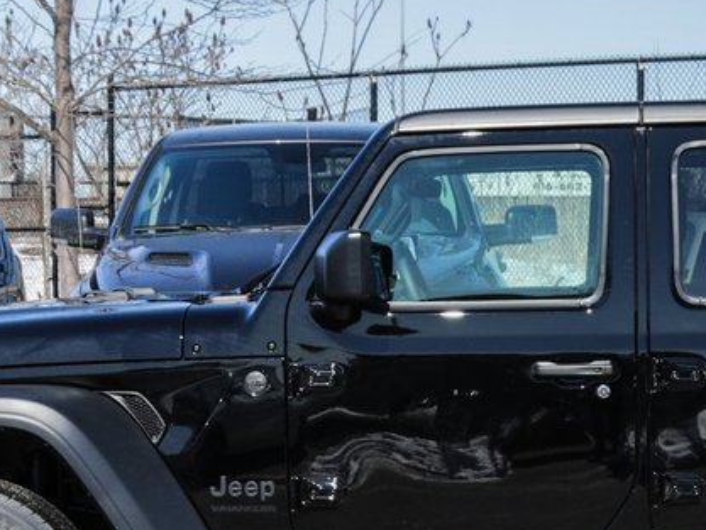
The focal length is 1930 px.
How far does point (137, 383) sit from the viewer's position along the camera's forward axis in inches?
230

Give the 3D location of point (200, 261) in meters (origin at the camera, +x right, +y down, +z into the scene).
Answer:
(-0.75, -0.01, 9.72)

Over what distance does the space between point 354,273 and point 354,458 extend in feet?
1.92

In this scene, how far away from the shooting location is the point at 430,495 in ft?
18.7

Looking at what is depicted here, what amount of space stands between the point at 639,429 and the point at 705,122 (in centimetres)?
95

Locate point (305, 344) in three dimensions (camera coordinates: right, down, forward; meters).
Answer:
(-0.14, 0.24, 5.79)

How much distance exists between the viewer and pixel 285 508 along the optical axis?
5780mm

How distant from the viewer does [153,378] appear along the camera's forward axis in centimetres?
585

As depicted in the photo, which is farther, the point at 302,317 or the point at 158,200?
the point at 158,200

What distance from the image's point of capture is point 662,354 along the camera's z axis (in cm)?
563

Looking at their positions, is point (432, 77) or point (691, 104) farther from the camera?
point (432, 77)

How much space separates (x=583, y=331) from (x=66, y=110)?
12.2m

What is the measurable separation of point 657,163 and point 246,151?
5.24m

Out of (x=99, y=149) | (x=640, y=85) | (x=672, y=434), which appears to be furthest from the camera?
(x=99, y=149)

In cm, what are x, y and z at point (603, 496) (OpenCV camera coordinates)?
(74, 69, 565)

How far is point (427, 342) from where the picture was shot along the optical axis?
5721mm

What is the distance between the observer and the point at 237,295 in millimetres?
6311

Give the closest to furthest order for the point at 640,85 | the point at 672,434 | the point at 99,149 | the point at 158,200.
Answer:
the point at 672,434
the point at 158,200
the point at 640,85
the point at 99,149

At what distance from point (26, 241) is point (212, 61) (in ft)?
11.9

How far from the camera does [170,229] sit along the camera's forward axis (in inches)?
412

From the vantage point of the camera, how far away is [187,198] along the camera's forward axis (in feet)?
34.8

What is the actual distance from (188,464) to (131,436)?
190mm
